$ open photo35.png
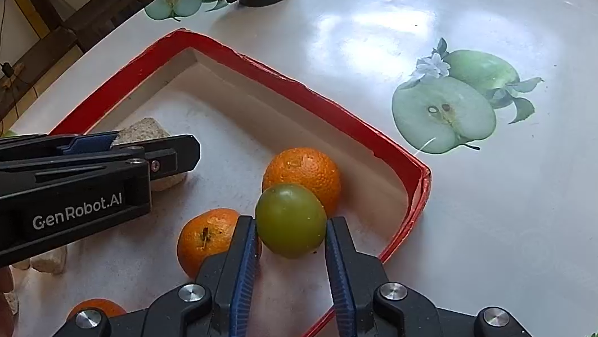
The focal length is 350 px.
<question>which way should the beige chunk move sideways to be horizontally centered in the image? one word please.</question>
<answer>right</answer>
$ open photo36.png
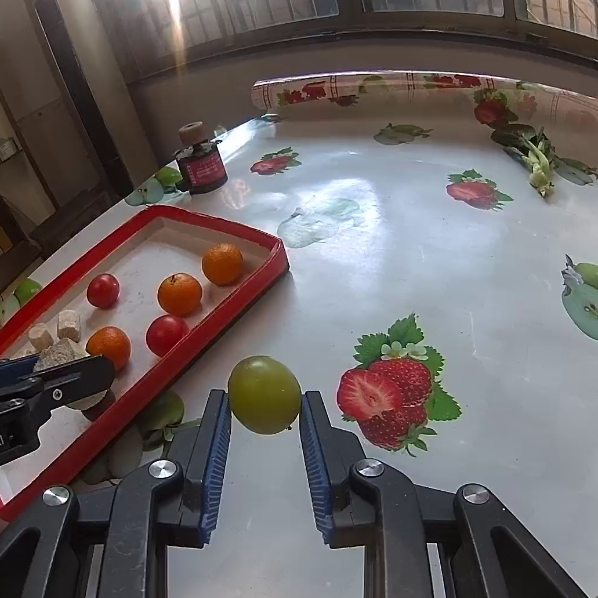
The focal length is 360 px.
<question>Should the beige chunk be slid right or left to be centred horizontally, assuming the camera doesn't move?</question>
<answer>right</answer>
